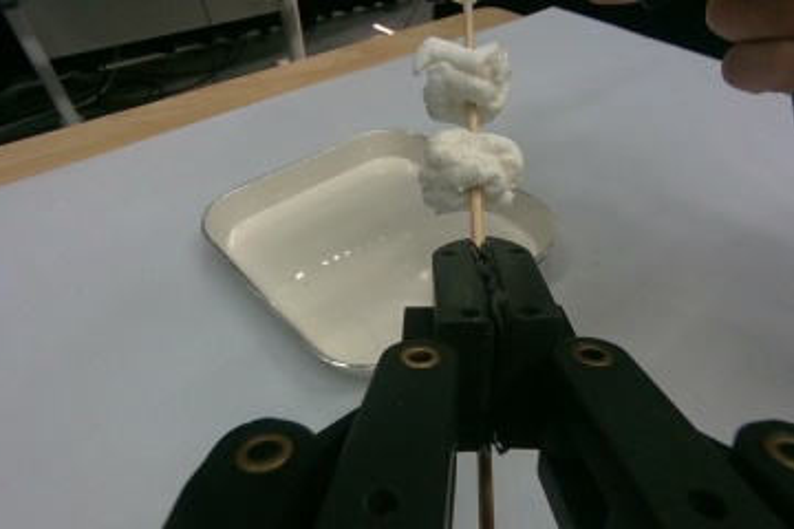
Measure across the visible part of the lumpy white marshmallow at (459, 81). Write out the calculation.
Real size ≈ 1.7 cm
Edge pixels: (428, 81), (508, 81)
Size in pixels = 508 − 428 = 80 px
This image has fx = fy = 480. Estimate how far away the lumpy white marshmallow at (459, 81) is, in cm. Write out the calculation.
Depth = focal length × real size / size in pixels = 480 × 1.7 / 80 = 10.2 cm
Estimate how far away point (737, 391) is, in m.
0.210
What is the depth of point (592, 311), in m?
0.240
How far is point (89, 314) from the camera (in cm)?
23.0
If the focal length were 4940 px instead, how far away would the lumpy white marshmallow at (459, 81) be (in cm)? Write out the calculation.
Depth = focal length × real size / size in pixels = 4940 × 1.7 / 80 = 105.0 cm
